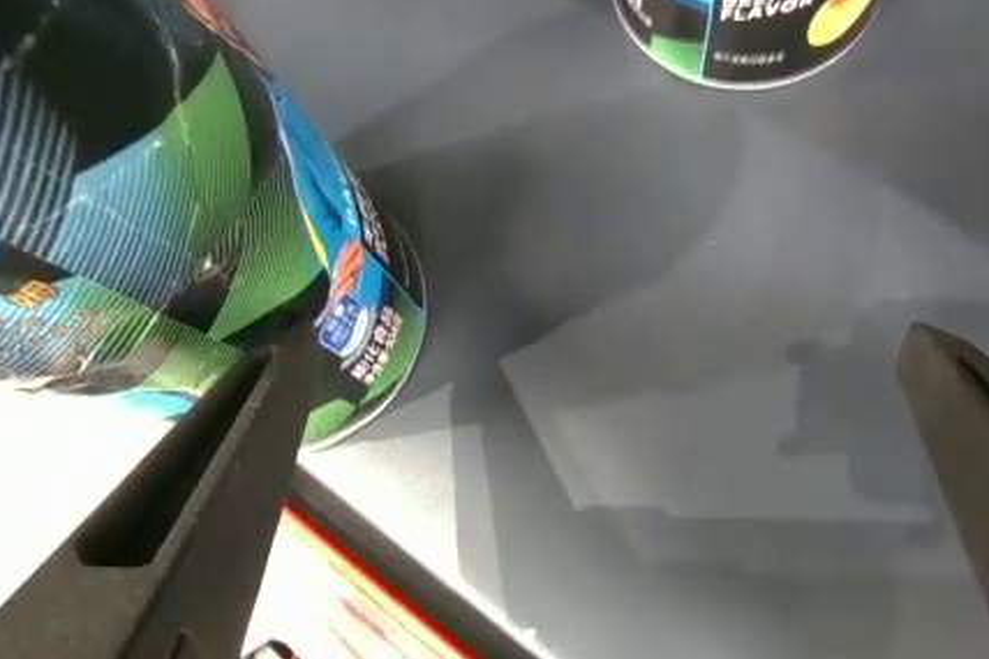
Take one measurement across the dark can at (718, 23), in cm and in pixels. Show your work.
Physical size ≈ 5.3 cm
Edges: (622, 23), (867, 23)
Apparent size = 867 - 622 = 245 px
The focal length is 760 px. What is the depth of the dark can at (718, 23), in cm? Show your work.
Depth = focal length * physical size / apparent size = 760 * 5.3 / 245 = 16.4 cm
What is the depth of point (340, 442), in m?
0.165
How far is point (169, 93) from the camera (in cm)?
8.7
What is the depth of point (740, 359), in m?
0.155
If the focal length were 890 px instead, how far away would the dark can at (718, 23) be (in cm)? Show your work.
Depth = focal length * physical size / apparent size = 890 * 5.3 / 245 = 19.3 cm
